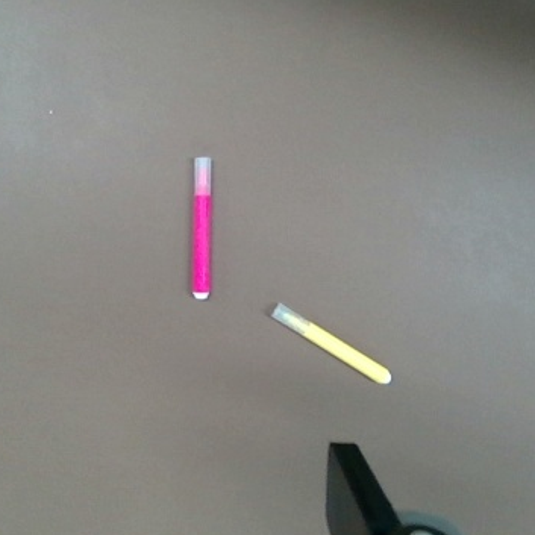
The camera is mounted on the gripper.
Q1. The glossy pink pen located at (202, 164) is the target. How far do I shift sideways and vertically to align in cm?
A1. Right: 1.6 centimetres / up: 8.8 centimetres.

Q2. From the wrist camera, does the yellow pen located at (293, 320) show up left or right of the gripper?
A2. Right.

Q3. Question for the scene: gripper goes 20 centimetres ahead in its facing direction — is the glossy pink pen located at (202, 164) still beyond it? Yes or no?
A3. Yes.

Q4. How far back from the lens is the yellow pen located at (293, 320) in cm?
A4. 56.3 centimetres.

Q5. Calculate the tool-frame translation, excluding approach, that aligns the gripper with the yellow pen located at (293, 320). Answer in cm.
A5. Right: 10.3 centimetres / down: 6.0 centimetres.

